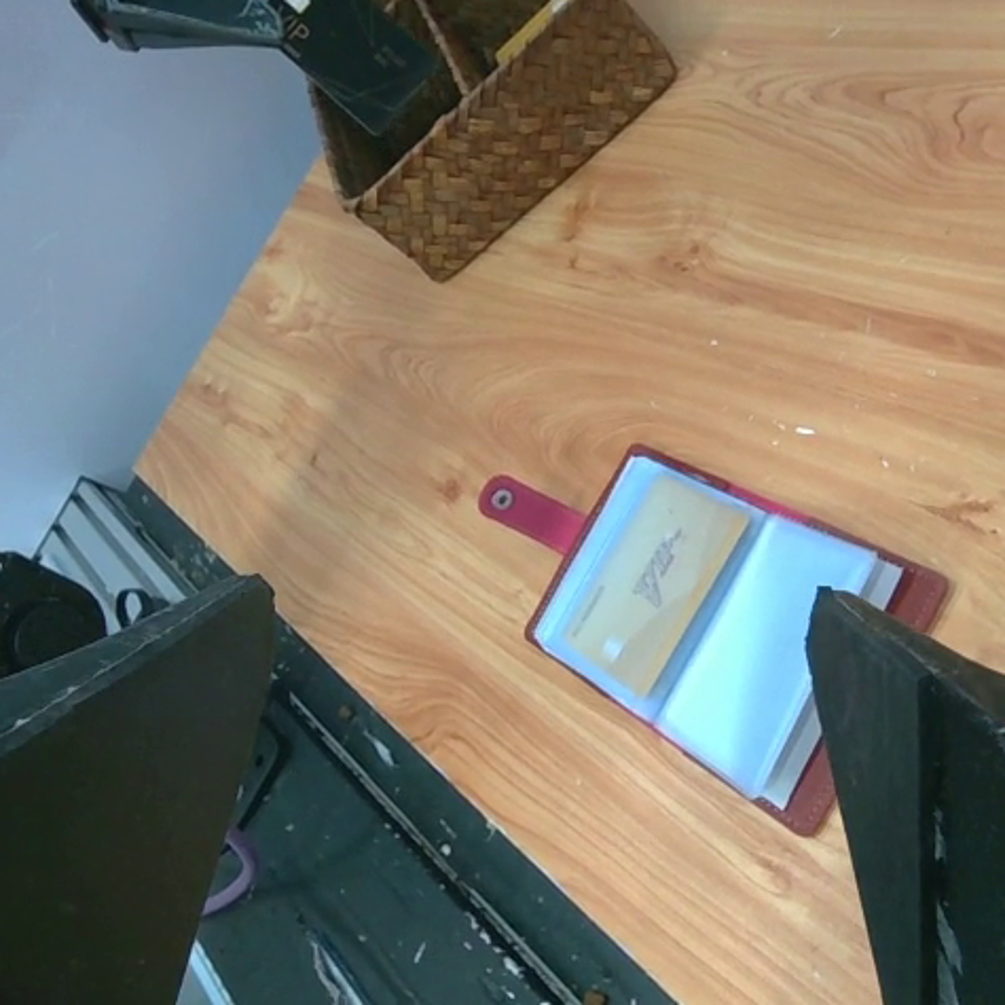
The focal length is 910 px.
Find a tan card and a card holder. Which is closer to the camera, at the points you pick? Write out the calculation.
Tan card: at (684, 530), depth ≈ 38.1 cm
Card holder: at (722, 692), depth ≈ 34.1 cm
Comparison: 34.1 < 38.1
Closer: card holder
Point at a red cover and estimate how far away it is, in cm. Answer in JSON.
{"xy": [517, 506], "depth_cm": 45.4}
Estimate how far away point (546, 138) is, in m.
0.505
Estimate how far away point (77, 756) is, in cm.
9.1
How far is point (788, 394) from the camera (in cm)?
38.7
